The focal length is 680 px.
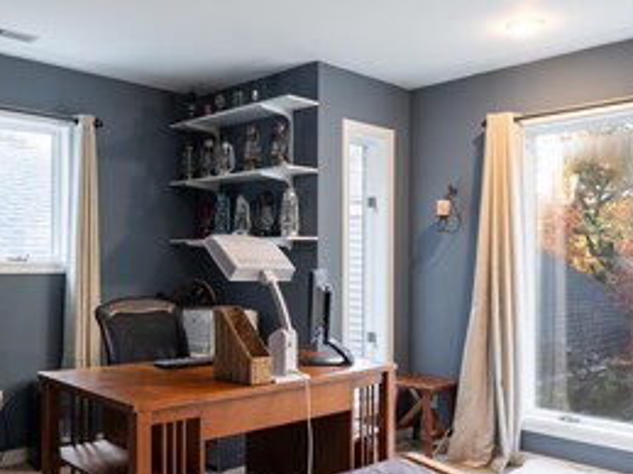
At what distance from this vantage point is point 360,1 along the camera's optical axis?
3.32 meters

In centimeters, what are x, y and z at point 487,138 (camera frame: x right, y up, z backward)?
(104, 59, -428)

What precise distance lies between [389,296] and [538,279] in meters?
0.95

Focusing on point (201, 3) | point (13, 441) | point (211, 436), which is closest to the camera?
point (211, 436)

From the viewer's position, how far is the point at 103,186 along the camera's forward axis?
14.6 ft

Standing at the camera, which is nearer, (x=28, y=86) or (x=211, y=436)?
(x=211, y=436)

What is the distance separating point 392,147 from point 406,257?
76 cm

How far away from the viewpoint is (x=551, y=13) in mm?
3494

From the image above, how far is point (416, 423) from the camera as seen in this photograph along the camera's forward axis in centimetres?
460

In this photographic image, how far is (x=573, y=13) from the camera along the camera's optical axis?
3.49m

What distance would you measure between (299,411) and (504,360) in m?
1.85

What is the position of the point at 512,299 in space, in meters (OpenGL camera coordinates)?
(1.16, -0.39, -4.09)

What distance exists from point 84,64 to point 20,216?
40.4 inches

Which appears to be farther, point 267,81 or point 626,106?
point 267,81

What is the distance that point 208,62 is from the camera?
424 centimetres

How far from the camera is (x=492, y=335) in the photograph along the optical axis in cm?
411

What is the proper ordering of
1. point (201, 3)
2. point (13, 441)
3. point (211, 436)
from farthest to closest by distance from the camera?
point (13, 441)
point (201, 3)
point (211, 436)

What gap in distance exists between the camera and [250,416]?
248 centimetres

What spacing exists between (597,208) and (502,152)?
2.11ft

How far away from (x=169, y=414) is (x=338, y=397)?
87 centimetres

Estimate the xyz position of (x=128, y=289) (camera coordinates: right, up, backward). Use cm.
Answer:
(-129, -37, -456)

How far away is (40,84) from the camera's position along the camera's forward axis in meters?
4.19
